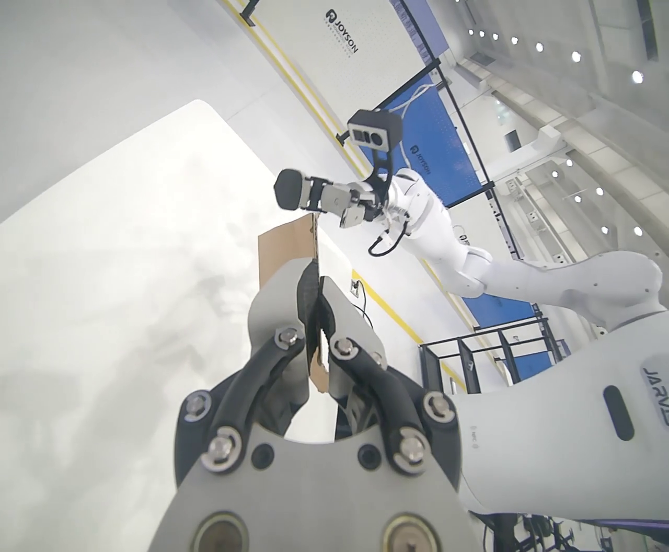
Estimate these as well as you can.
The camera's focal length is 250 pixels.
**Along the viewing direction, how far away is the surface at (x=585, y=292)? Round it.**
0.44m or so.

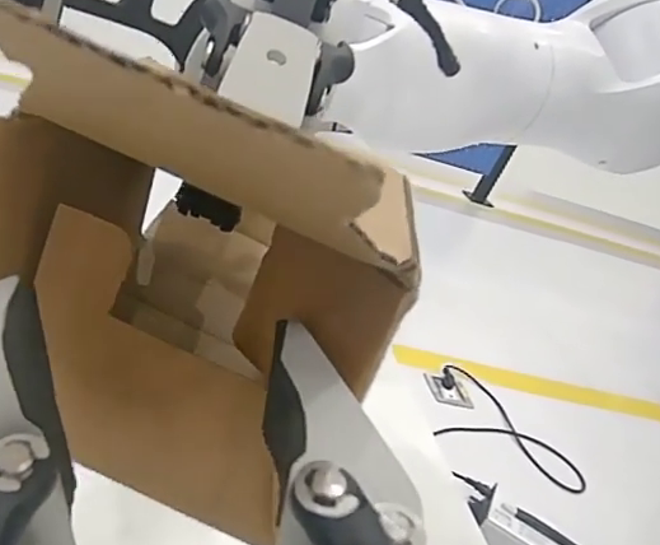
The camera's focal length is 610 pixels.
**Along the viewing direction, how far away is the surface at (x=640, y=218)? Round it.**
3.96m or so.

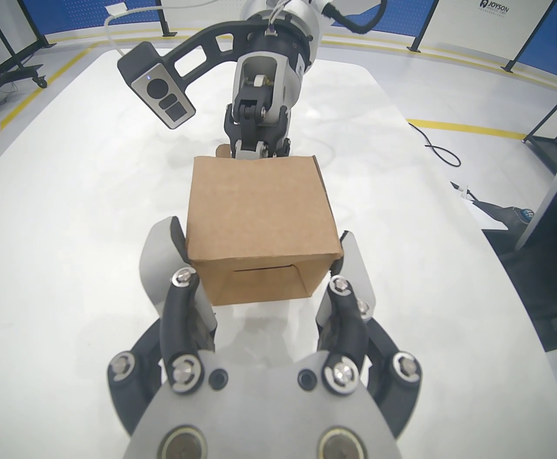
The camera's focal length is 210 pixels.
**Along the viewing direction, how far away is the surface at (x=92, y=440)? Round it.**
0.11m or so.

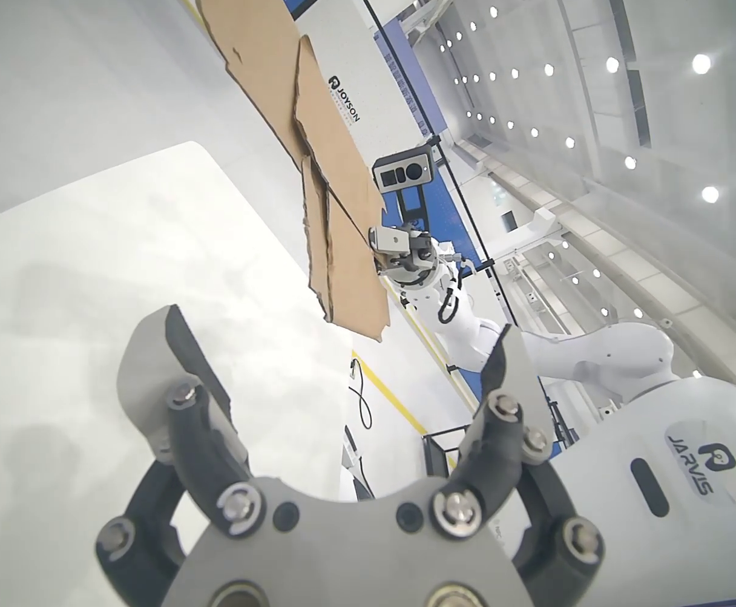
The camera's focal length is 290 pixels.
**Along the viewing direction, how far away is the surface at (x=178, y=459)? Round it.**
0.06m or so.

